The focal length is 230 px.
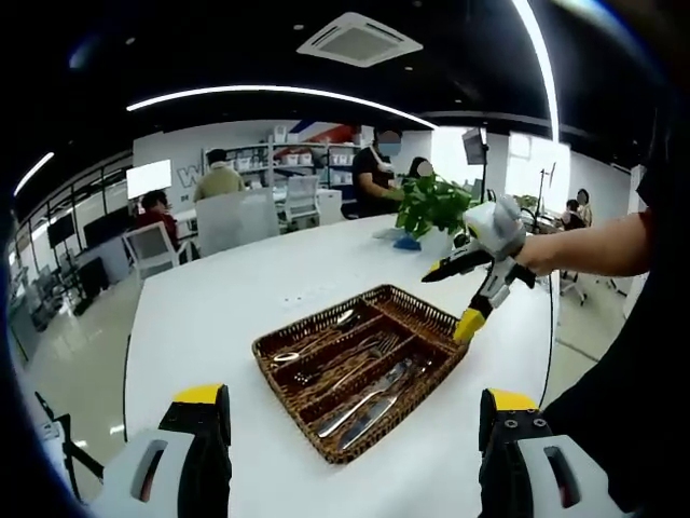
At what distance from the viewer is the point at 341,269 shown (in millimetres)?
750

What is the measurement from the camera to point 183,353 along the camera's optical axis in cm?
37.2

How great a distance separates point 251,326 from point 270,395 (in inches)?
7.94

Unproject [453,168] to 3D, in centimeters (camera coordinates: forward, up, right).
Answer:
(485.7, 277.9, 235.5)

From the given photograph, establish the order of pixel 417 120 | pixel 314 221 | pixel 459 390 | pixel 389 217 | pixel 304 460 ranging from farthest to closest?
pixel 417 120 > pixel 314 221 > pixel 389 217 > pixel 459 390 > pixel 304 460

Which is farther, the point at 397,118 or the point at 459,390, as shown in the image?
the point at 397,118

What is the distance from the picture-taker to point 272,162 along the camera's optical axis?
4157 millimetres

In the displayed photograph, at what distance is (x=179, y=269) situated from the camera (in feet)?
2.474

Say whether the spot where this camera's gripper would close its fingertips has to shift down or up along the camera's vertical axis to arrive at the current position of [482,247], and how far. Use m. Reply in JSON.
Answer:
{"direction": "up", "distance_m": 0.099}

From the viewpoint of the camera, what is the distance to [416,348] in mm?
403

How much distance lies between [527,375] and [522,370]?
0.053 ft

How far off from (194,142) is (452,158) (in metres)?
6.046

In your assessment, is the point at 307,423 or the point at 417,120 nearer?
the point at 307,423

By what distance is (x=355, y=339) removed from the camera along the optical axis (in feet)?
1.385

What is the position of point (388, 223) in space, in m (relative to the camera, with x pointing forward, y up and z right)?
(1.316, 0.334, 0.176)

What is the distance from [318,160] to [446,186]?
3.248 metres

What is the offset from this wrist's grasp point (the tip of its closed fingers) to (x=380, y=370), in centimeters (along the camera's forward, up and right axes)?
(23.1, -9.8, 3.7)

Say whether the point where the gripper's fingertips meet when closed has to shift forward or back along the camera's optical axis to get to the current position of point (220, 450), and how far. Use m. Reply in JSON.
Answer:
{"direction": "back", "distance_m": 0.072}

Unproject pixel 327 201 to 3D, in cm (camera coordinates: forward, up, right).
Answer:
(292.3, 106.4, -42.6)

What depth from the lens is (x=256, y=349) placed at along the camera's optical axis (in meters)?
0.353

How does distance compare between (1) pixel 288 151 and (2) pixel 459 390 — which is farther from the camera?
(1) pixel 288 151

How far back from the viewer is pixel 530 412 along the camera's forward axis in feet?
0.218

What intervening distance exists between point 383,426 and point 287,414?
149 mm

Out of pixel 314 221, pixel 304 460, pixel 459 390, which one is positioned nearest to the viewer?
pixel 304 460

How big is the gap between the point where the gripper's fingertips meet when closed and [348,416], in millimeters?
227

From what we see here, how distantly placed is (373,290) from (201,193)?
2.096 meters

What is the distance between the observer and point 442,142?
189.95 inches
